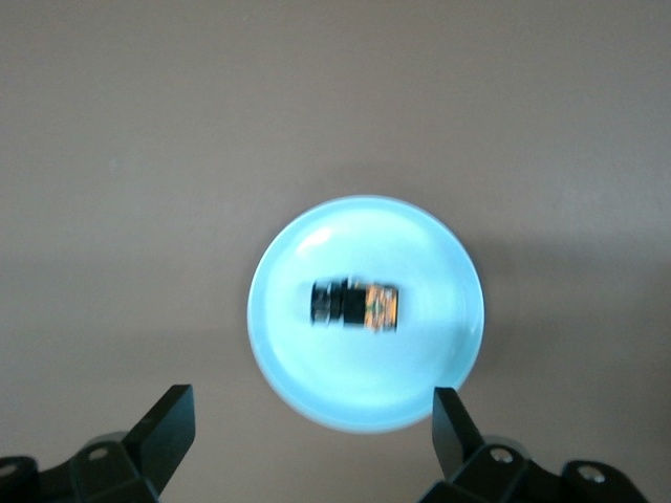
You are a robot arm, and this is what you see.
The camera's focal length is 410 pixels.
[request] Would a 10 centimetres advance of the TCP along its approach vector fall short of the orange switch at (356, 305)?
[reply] Yes.
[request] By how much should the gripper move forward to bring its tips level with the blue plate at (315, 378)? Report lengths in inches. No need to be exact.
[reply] 7 inches.
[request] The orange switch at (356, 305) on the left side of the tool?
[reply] No.
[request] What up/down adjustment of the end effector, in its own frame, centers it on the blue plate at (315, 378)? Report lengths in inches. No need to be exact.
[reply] Down by 2 inches.
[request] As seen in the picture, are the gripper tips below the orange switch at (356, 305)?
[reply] Yes.
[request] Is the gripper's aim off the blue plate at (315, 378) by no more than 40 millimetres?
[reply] No.
